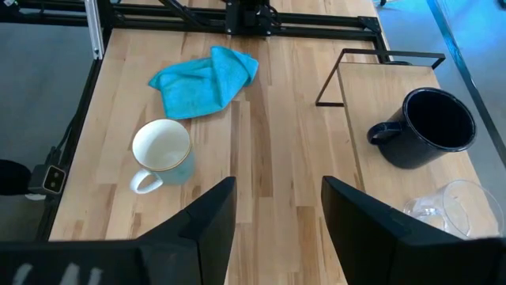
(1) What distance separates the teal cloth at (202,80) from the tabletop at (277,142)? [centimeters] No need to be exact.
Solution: about 23 centimetres
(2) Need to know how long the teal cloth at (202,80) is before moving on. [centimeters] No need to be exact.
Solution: about 25 centimetres
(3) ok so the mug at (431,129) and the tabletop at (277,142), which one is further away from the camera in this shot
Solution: the tabletop
